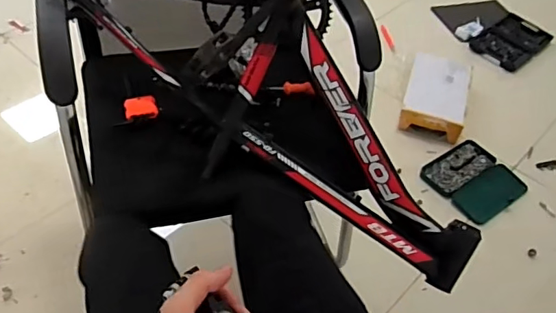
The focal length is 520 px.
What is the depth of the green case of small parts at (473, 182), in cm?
160.5
